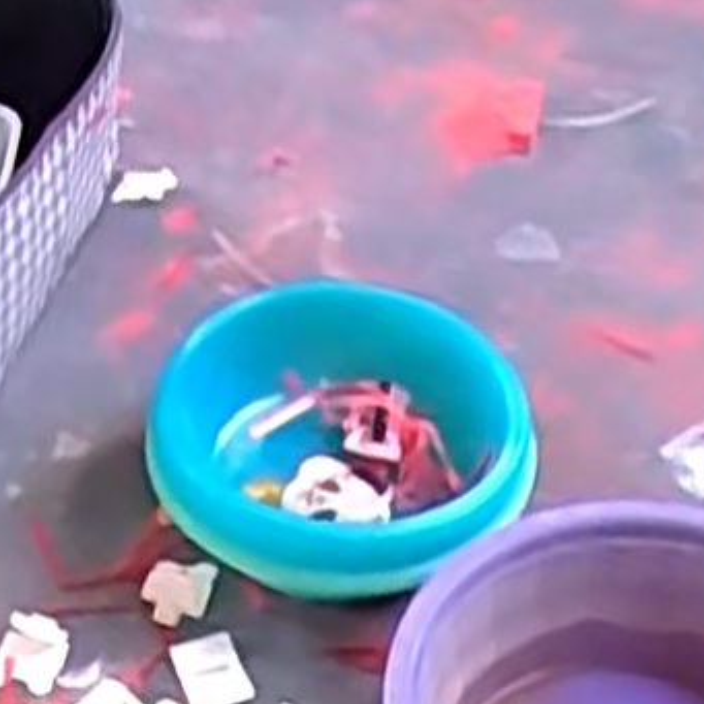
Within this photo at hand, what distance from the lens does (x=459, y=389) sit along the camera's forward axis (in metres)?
1.092

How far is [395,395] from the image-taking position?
1112 millimetres

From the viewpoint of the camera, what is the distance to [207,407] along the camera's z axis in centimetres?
102.3

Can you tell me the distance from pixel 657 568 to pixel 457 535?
0.127 metres

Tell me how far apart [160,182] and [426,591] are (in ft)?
2.057

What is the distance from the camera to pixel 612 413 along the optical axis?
4.019ft

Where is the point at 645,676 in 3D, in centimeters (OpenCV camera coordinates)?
(17.8, 19.8, 98.9)

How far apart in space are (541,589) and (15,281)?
447mm

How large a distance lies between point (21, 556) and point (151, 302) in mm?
303

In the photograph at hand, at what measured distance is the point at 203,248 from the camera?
4.601ft

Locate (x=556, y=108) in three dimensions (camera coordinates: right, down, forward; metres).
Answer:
(0.190, -0.227, 1.581)

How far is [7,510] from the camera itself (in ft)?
3.606

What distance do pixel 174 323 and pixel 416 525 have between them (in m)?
0.393

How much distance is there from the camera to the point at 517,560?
953 mm

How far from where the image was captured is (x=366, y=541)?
3.149ft

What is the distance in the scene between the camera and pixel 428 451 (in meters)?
1.082

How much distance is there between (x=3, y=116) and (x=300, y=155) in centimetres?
28.8

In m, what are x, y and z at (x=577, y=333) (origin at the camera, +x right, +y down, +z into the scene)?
(0.171, -0.013, 1.268)
